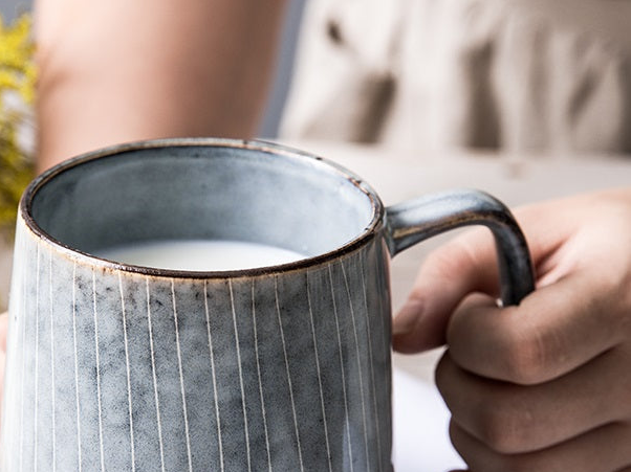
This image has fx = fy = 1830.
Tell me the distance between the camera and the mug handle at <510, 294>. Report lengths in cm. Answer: ~45.1 centimeters
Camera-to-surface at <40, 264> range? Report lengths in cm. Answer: ~38.9 centimeters
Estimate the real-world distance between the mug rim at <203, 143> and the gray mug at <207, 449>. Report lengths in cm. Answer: ~9.1 centimeters
